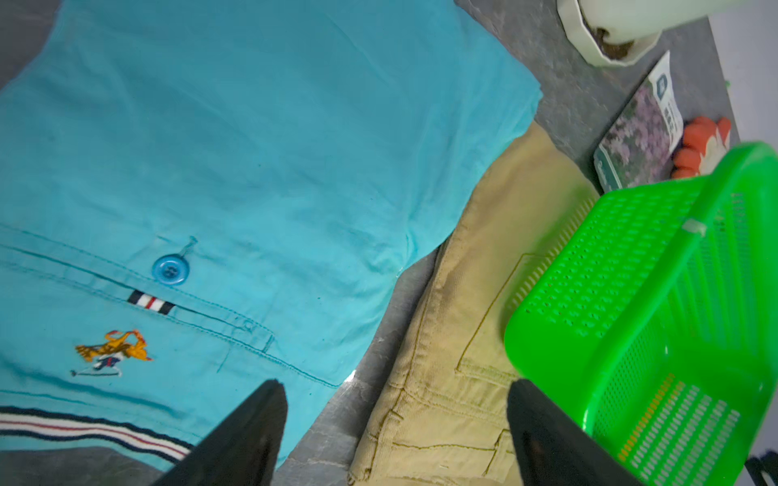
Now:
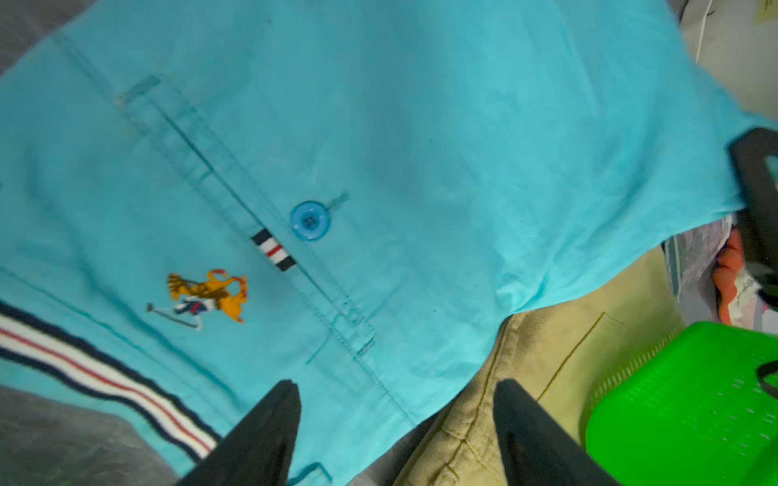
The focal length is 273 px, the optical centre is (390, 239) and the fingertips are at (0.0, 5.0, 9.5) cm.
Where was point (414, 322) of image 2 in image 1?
[302, 312]
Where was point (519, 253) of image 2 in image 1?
[381, 224]
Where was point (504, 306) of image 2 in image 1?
[386, 270]
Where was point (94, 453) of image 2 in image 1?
[108, 460]
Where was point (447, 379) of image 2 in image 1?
[348, 343]
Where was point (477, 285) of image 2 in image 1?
[348, 264]
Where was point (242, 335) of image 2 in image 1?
[157, 368]
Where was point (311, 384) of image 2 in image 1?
[228, 384]
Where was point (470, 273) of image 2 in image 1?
[339, 258]
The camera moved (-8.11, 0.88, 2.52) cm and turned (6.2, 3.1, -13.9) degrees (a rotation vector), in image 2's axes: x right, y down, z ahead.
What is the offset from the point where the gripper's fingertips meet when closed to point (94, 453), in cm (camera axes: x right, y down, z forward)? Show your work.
In image 1: (108, 460)
Lens distortion: small, but non-square pixels can throw off triangulation
Depth by eye ~ 12.5 cm
Right of the camera ~ -13.6 cm
Down from the camera ~ 9.2 cm
From the fingertips = (right, down, depth) - fingertips = (-13.6, 9.2, 12.5) - (0.0, 5.0, 9.5) = (-13.6, 4.2, 3.0) cm
Between the fingers? no
